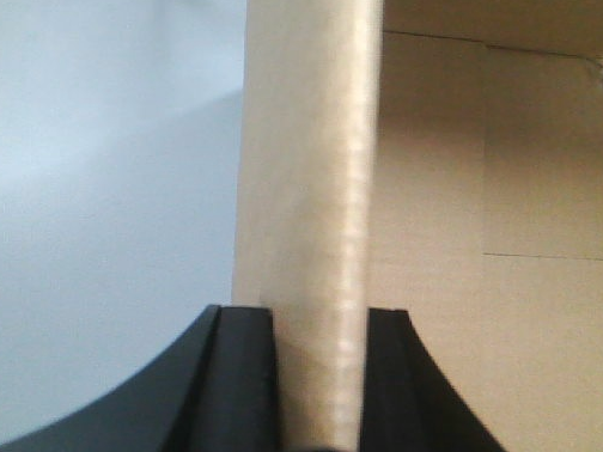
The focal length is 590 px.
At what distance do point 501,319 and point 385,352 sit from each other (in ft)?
0.868

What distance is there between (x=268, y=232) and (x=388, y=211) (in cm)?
22.3

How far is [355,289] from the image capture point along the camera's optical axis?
9.0 cm

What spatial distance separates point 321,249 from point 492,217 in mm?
276

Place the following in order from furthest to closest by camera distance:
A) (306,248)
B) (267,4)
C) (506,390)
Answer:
(506,390) > (267,4) > (306,248)

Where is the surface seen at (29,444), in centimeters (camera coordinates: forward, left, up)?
(6.7, 3.1, -2.5)

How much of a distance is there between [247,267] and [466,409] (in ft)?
0.269

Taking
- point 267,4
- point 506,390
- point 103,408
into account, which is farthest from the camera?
point 506,390

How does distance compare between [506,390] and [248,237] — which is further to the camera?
[506,390]

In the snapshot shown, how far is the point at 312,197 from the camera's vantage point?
0.099 meters

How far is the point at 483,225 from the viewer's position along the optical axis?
1.135 ft

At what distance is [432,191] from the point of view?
342 millimetres

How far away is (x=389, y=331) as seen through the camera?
102 mm

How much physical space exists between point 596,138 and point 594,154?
1.1cm

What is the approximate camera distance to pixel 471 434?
0.081 meters

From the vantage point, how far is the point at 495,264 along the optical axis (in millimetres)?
345

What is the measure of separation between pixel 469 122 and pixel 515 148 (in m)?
0.032

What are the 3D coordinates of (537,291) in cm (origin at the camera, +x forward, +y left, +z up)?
(34.2, -13.5, -3.7)

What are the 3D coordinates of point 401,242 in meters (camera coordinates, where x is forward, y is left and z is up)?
(0.339, -0.057, -0.009)

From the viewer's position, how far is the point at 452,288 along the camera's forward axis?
0.339 metres

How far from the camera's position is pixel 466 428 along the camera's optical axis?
0.082 meters

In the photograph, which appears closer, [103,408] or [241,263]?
[103,408]
